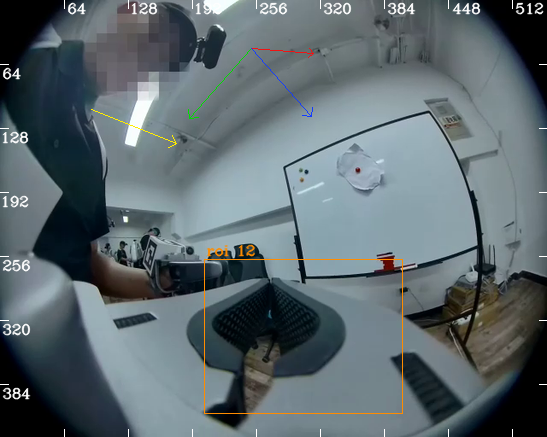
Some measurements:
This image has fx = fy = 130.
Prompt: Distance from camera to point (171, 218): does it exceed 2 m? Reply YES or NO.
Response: YES

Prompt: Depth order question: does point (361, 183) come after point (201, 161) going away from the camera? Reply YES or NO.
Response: NO

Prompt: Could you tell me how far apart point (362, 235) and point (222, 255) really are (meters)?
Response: 1.48

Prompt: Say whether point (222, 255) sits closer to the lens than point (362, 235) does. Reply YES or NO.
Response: NO

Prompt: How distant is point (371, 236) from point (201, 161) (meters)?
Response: 3.15

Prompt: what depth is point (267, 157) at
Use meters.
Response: 1.60

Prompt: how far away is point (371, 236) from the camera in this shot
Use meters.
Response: 0.65

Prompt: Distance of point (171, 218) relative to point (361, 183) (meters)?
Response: 3.96

